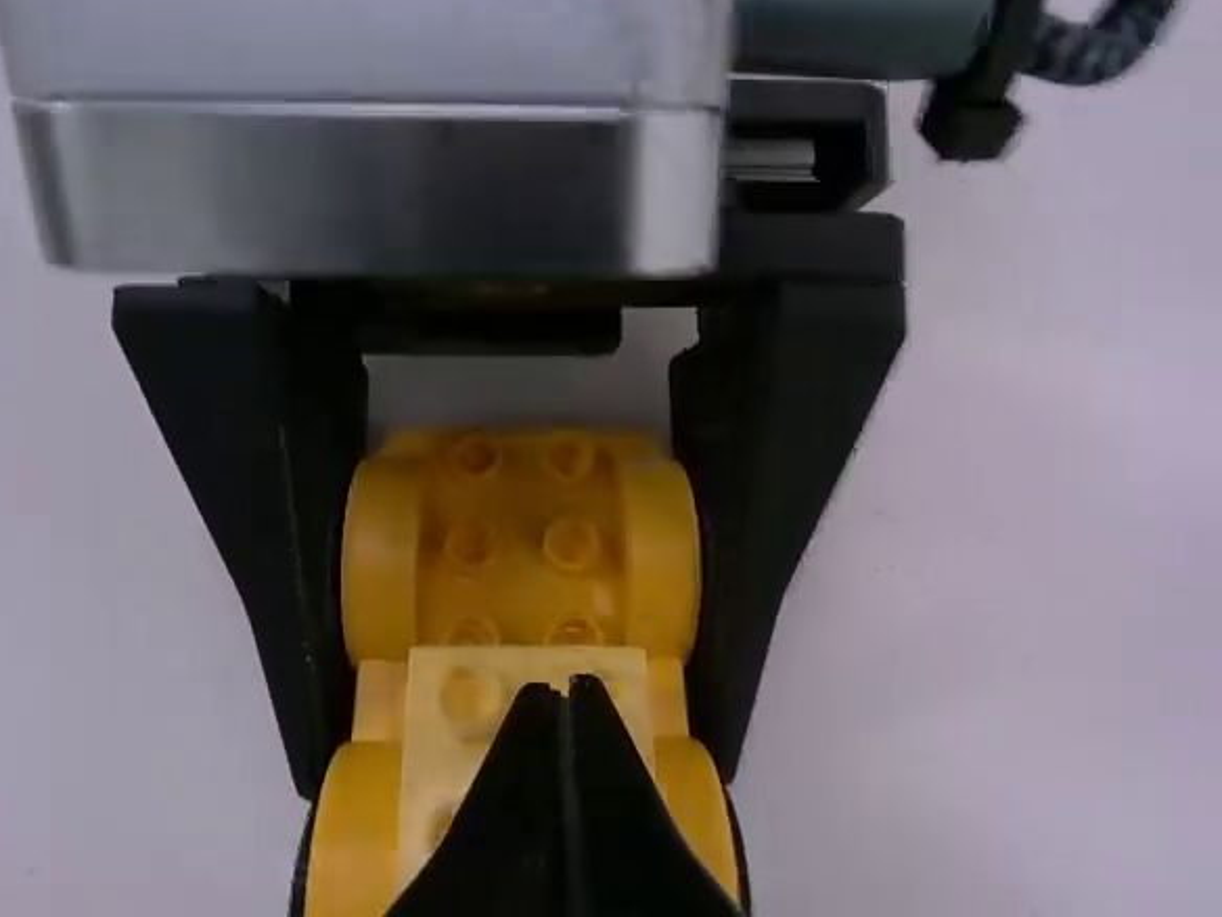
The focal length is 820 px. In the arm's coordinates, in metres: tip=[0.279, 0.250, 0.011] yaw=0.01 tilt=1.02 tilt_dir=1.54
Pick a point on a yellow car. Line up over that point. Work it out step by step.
Yellow car: at (517, 572)
Where the gripper would land: (543, 791)
Gap right in the image: about -0.005 m
Gap up in the image: about 0.026 m
Image right, in the arm's axes = (cos(yaw), sin(yaw)) = (cos(0.01), sin(0.01)) = (1.000, 0.010)
Image up, in the arm's axes = (-sin(yaw), cos(yaw)) = (-0.010, 1.000)
Move = gap right * image right + gap up * image up = -0.005 * (1.000, 0.010) + 0.026 * (-0.010, 1.000) = (-0.005, 0.026) m
Target = tip + move = (0.279, 0.250) + (-0.005, 0.026) = (0.274, 0.276) m
Distance to move = sqrt((-0.005)^2 + 0.026^2) = 0.026 m
Lined up already (within 0.02 m)? 0.026 >= 0.02, so no
